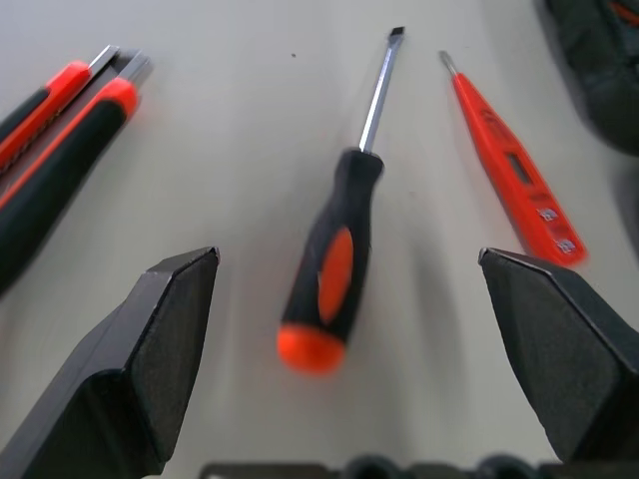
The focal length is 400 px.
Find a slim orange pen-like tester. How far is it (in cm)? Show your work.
Pixel: (509, 165)
Edge pixels: (487, 175), (527, 152)
Size in pixels = √((527 − 487)² + (175 − 152)²) = 46 px
Real size ≈ 1.8 cm
Distance = focal length × real size ÷ size in pixels = 400 × 1.8 ÷ 46 = 15.7 cm
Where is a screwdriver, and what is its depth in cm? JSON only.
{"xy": [339, 254], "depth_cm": 11.5}
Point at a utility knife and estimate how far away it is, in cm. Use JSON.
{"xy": [55, 154], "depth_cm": 12.0}
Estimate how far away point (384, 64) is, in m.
0.17
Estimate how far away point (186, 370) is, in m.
0.08
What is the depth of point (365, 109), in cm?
15.7
